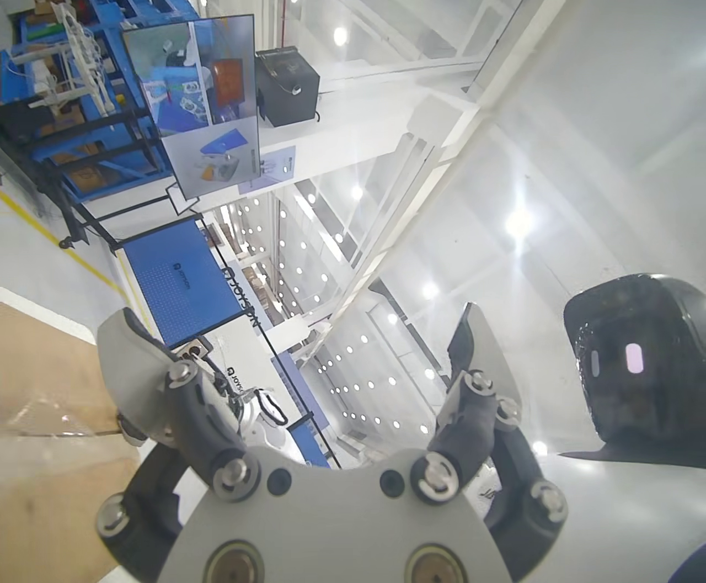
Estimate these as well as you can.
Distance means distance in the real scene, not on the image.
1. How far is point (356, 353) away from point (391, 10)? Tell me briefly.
Just about 22.9 feet.
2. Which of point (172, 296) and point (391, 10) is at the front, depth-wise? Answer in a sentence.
Point (172, 296) is nearer.
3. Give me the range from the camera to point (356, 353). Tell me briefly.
Approximately 24.1 feet.
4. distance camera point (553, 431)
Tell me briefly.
12.4 feet.
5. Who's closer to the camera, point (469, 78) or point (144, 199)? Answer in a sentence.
Point (144, 199) is the nearer one.
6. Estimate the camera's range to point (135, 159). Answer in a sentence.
I'd estimate 7.8 feet.
